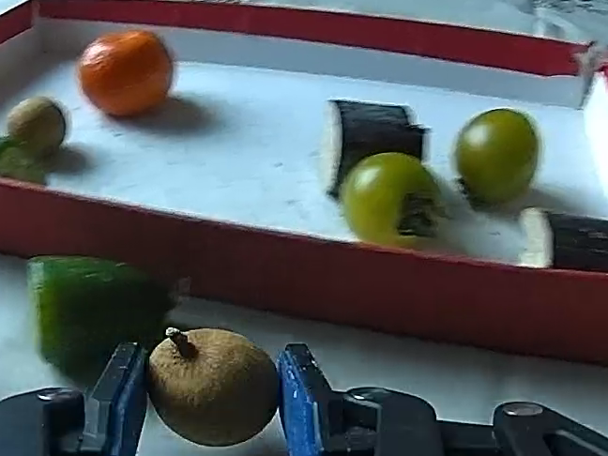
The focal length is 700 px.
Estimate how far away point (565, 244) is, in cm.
18.2
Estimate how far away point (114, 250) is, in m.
0.21
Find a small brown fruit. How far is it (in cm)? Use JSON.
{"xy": [212, 387], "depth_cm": 12.5}
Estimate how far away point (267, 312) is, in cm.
21.0
